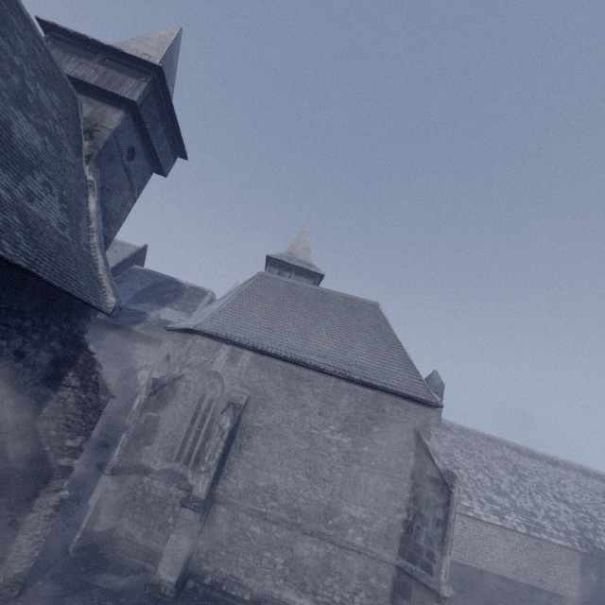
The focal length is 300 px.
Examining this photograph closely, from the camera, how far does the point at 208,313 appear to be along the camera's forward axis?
46.5 feet

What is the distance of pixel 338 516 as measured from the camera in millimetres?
10234

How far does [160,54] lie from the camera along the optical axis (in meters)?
12.3

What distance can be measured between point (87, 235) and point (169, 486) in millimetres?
8733

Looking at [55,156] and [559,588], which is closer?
[55,156]

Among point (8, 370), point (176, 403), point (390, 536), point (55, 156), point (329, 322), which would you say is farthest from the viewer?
point (329, 322)

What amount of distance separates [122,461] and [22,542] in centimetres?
308

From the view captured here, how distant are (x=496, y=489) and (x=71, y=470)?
91.3 ft

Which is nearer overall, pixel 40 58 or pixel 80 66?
pixel 40 58

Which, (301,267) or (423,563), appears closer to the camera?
(423,563)

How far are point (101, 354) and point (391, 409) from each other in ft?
49.9

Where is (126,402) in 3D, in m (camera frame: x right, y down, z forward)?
(-7.65, 4.33, 13.12)

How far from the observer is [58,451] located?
7.75m

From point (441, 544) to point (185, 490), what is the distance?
8428 millimetres

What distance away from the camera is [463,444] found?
26.6 m

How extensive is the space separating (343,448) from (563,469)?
30517 mm

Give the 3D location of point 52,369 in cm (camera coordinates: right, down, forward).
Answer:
(-641, 171, 775)

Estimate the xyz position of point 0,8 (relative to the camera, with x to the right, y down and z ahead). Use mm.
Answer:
(-6856, -6685, 6867)

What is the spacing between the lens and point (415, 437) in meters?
11.0

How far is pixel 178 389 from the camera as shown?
11844mm

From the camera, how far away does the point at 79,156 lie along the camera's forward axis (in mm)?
9438

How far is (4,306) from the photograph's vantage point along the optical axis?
5.94 meters

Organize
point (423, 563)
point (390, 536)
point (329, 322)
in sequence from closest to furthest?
point (423, 563)
point (390, 536)
point (329, 322)
